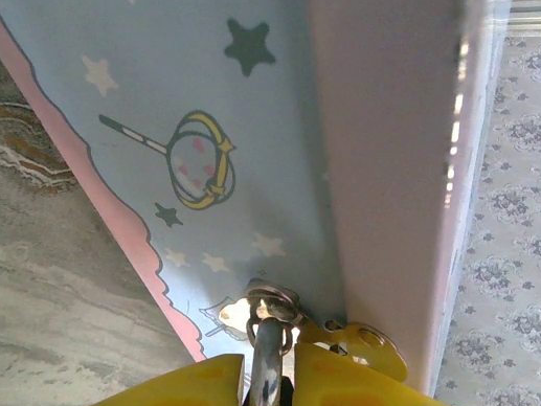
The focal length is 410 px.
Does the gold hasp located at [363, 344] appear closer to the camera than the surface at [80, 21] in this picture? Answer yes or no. No
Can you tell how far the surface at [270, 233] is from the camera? 82 mm
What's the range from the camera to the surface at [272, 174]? 72 mm
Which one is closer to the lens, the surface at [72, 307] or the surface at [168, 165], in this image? The surface at [168, 165]
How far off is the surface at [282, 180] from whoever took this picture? 73 mm
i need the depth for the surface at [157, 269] 110 mm
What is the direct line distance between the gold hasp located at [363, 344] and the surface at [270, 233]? 35 mm
